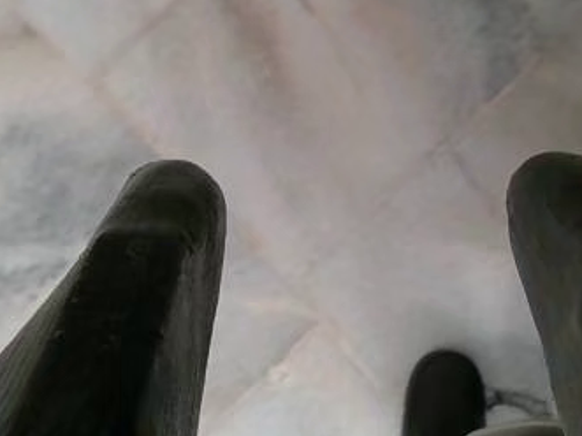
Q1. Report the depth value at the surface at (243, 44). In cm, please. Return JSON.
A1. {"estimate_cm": 68}

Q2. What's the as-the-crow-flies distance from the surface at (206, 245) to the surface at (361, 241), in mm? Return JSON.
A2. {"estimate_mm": 579}

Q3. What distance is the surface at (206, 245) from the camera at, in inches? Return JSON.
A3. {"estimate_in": 3}

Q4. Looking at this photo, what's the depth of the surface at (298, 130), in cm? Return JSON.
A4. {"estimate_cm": 67}

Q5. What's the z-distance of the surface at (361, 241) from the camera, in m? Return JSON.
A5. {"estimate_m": 0.66}

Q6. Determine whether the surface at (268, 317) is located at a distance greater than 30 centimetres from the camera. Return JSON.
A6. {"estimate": true}

